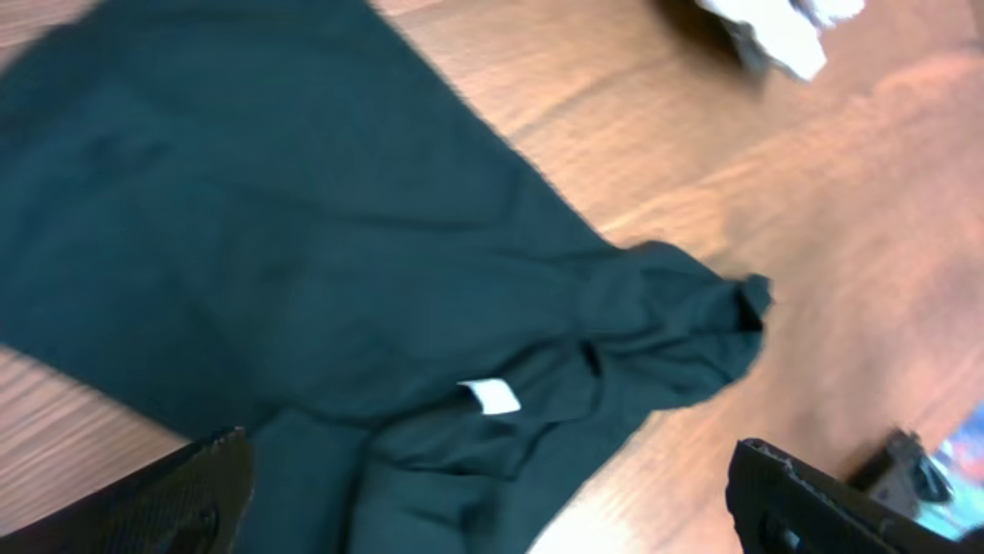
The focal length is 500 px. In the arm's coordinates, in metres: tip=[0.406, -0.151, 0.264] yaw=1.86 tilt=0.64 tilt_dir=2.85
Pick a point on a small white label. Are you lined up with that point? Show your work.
Small white label: at (489, 390)
Spot straight below the gripper: (343, 348)
Offset right in the picture: about 0.097 m
Offset up in the picture: about -0.029 m
Picture right, in the arm's axes = (cos(yaw), sin(yaw)) = (cos(1.86), sin(1.86)) = (-0.285, 0.958)
Picture up, in the arm's axes = (-sin(yaw), cos(yaw)) = (-0.958, -0.285)
Move = offset right * picture right + offset up * picture up = 0.097 * (-0.285, 0.958) + (-0.029) * (-0.958, -0.285) = (0.000, 0.101) m
Target = tip + move = (0.406, -0.151) + (0.000, 0.101) = (0.406, -0.050) m
Length of the move = sqrt(0.000^2 + 0.101^2) = 0.101 m
Lined up (within 0.02 m)? 0.101 >= 0.02, so no
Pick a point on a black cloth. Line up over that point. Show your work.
Black cloth: at (295, 254)
Spot straight below the gripper: (343, 348)
Offset right in the picture: about -0.032 m
Offset up in the picture: about 0.063 m
Picture right, in the arm's axes = (cos(yaw), sin(yaw)) = (cos(1.86), sin(1.86)) = (-0.285, 0.958)
Picture up, in the arm's axes = (-sin(yaw), cos(yaw)) = (-0.958, -0.285)
Move = offset right * picture right + offset up * picture up = -0.032 * (-0.285, 0.958) + 0.063 * (-0.958, -0.285) = (-0.051, -0.049) m
Target = tip + move = (0.406, -0.151) + (-0.051, -0.049) = (0.355, -0.200) m
Length of the move = sqrt((-0.051)^2 + (-0.049)^2) = 0.071 m
Lined up already (within 0.02 m)? 0.071 >= 0.02, so no
